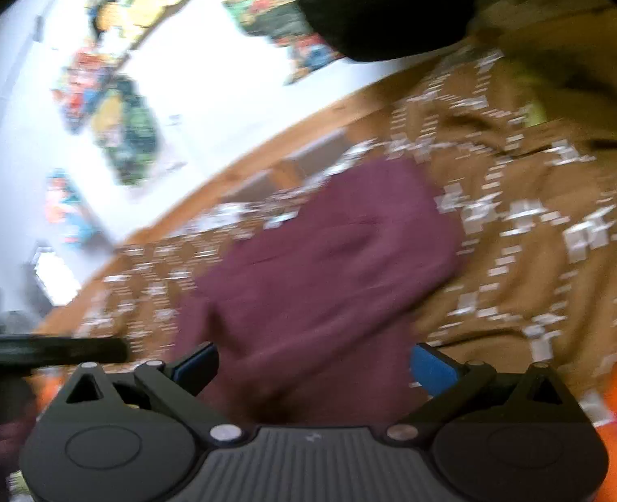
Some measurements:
can see the wall pictures	yes
the surface at (x=160, y=270) observed depth	57 cm
the surface at (x=186, y=249) depth	61 cm
